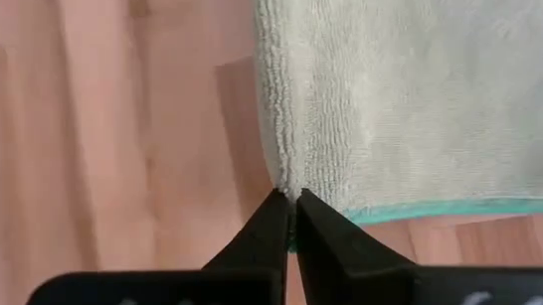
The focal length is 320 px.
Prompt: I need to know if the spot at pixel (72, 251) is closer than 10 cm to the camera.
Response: No.

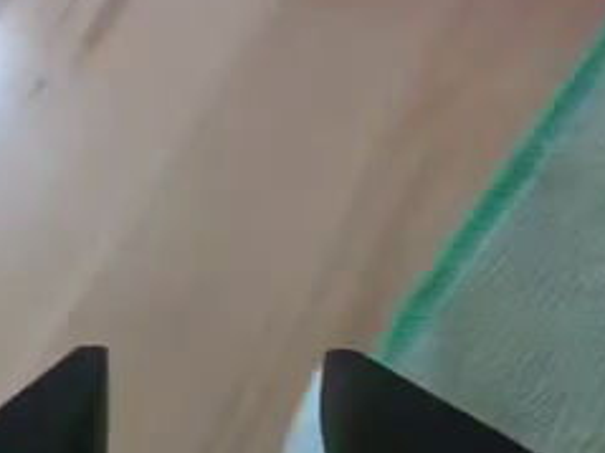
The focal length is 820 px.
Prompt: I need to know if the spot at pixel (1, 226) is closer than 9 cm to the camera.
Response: No.

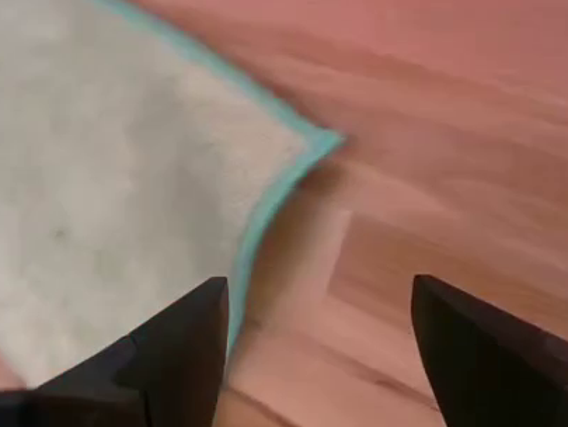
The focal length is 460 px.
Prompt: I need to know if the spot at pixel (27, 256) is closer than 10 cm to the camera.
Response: No.

